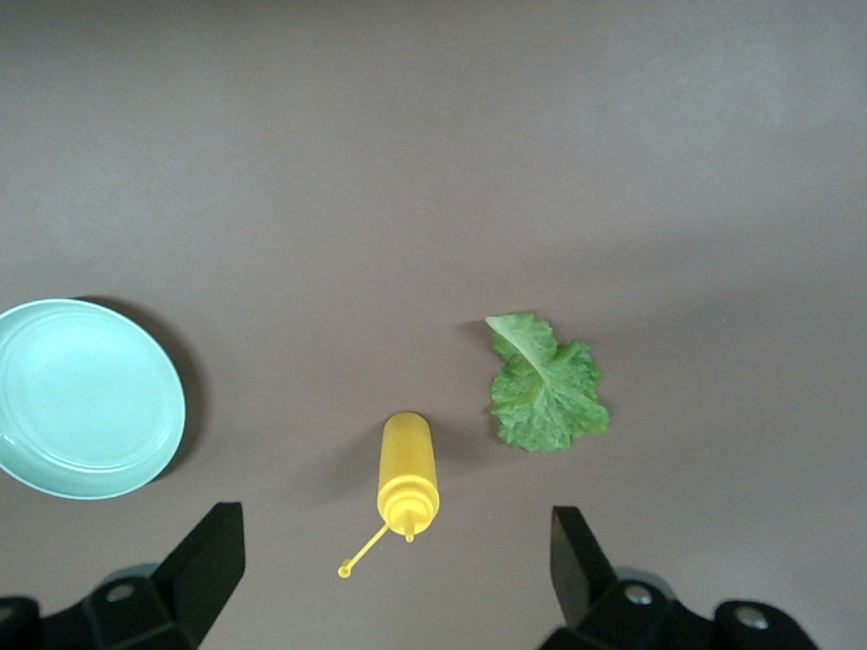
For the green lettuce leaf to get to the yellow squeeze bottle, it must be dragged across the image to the left.
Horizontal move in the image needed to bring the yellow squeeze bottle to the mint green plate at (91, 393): left.
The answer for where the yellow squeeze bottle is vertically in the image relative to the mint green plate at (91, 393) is down.
